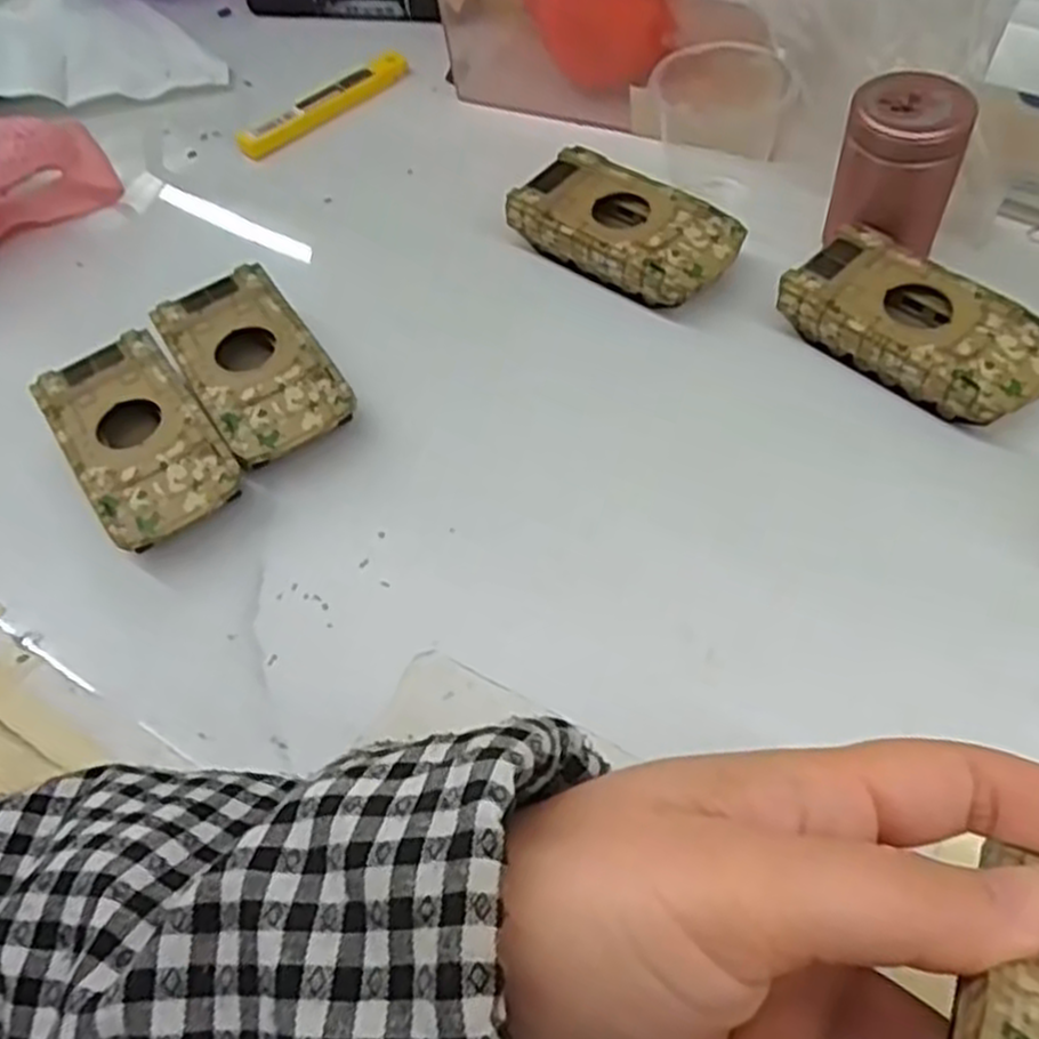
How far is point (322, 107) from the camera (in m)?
0.468
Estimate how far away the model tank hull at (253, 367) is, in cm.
35.6
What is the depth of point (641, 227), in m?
0.373
